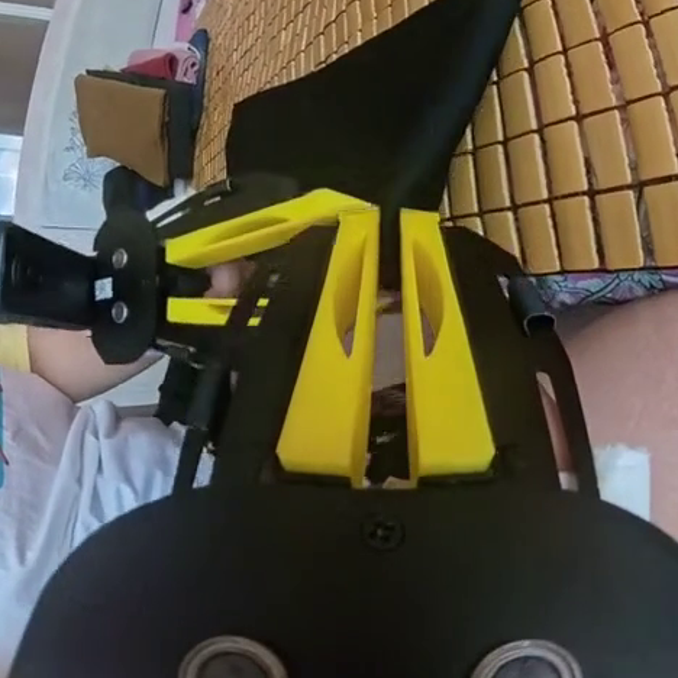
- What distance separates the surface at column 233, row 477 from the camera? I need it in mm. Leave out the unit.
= 66
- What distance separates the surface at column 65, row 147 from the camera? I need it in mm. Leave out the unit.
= 1139
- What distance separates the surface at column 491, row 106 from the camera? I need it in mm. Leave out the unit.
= 207
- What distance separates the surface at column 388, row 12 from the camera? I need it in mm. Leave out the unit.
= 268
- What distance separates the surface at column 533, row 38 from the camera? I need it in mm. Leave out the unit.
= 170
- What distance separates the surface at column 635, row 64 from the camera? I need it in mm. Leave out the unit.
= 129
